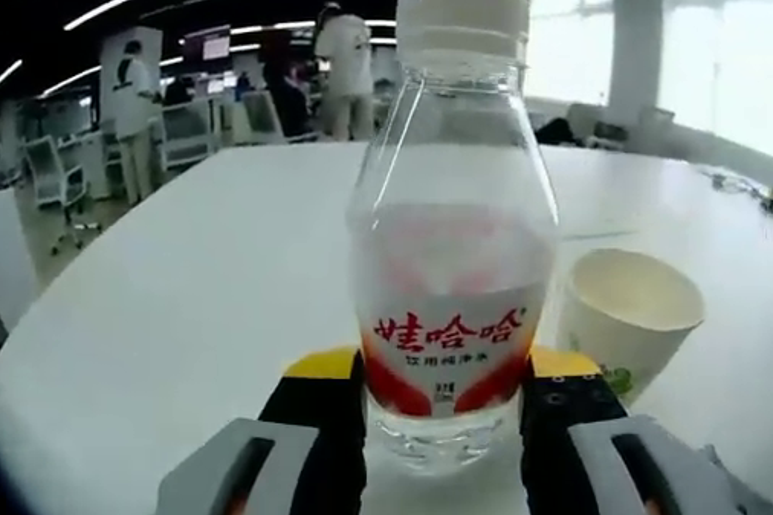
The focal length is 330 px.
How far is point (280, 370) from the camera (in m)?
0.162
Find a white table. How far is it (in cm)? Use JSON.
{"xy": [171, 294], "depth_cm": 20.4}
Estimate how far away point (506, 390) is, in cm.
8.7
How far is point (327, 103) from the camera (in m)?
2.404
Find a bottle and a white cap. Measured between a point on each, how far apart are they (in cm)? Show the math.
Bottle: at (446, 248), depth ≈ 6.7 cm
White cap: at (463, 19), depth ≈ 6.0 cm
Offset in the image plane ≈ 4.9 cm
Depth offset = 6.7 - 6.0 = 0.7 cm
Straight-line distance = √(offset in the image plane² + depth offset²) = √(4.9² + 0.7²) = 4.9 cm
